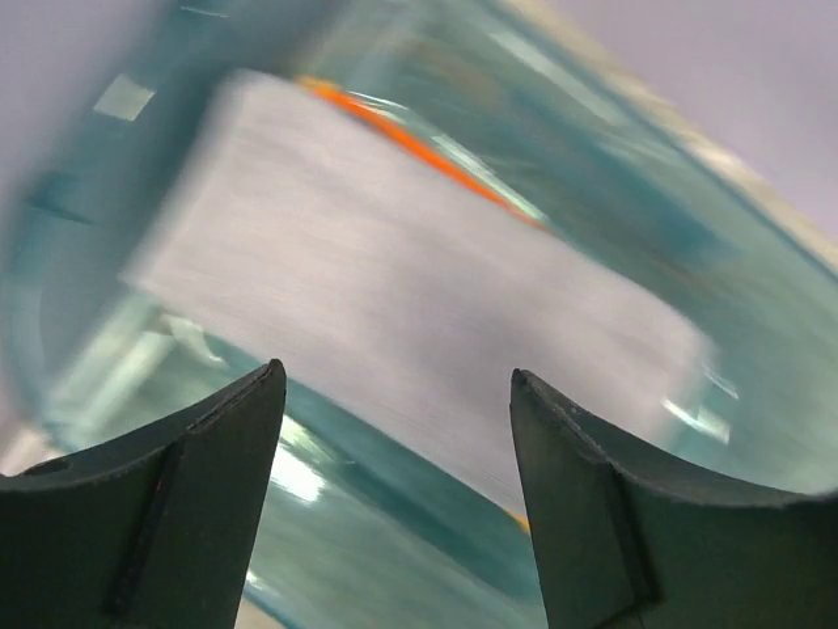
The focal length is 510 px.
Determine if the end effector, advanced 20 cm along its pointing direction, would still be short of the grey towel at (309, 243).

no

teleop check: sideways distance from claw to the grey towel? A rough figure will do.

5 cm to the left

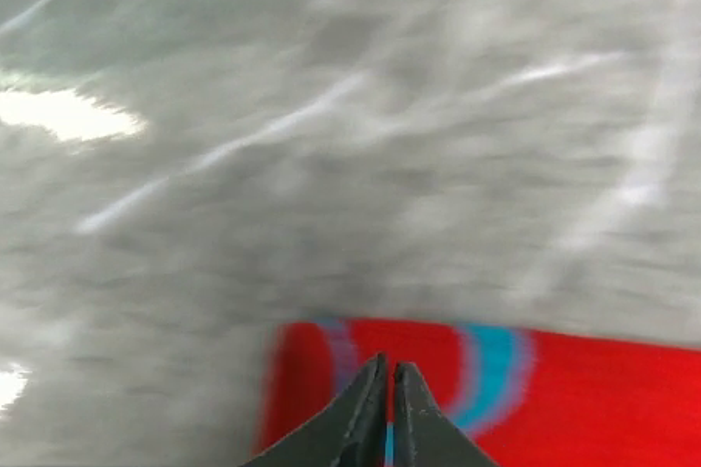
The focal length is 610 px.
Determine if the end effector, advanced 6 cm along its pointing direction, would still be short of the red towel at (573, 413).

no

teleop check: sideways distance from claw to the red towel? A rough figure will do.

6 cm to the right

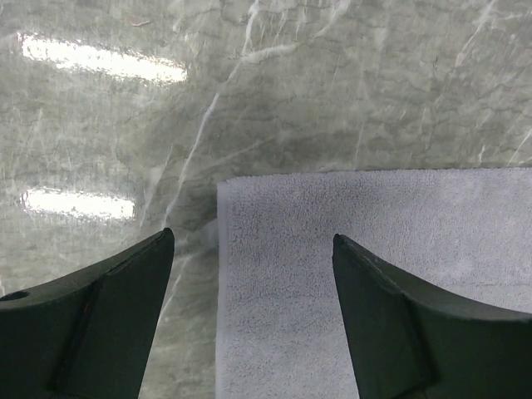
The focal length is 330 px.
Determine if the end effector, advanced 10 cm along its pointing direction, would still be short of the grey towel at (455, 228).

no

teleop check: sideways distance from claw to the grey towel? A rough figure will do.

13 cm to the right

